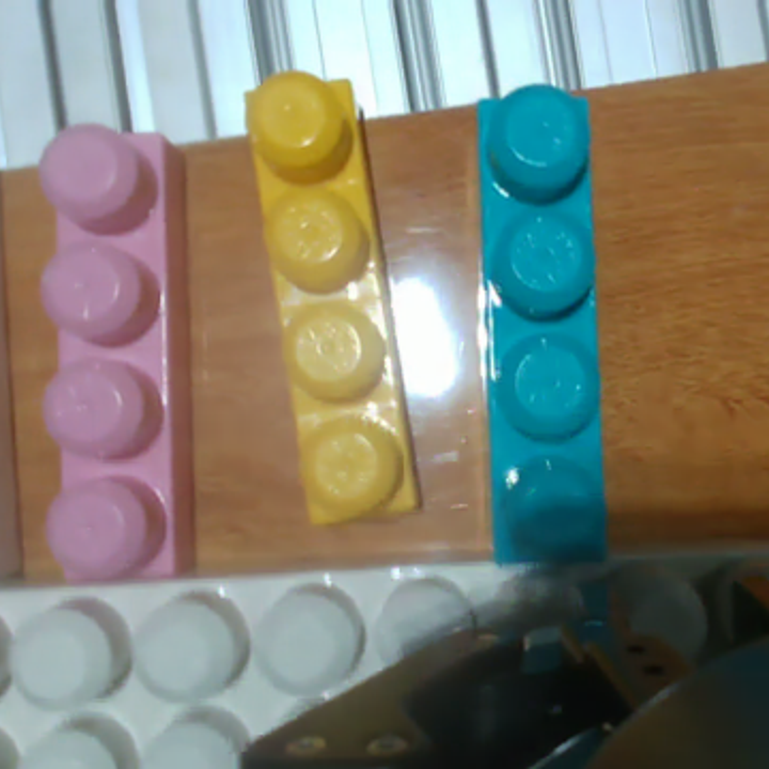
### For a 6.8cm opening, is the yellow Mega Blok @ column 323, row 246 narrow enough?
Yes.

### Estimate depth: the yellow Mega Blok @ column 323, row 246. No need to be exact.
About 26cm.

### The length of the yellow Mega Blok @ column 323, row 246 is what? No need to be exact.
About 12cm.

